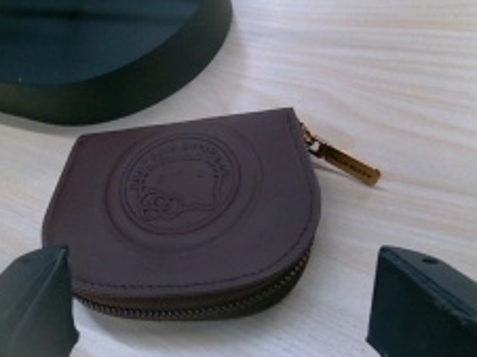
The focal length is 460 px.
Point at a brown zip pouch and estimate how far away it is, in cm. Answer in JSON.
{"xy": [186, 205], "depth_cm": 17.5}
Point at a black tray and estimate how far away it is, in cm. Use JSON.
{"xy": [58, 58], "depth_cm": 29.0}
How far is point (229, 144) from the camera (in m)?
0.185
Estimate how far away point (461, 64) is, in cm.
20.9
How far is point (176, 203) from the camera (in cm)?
17.7
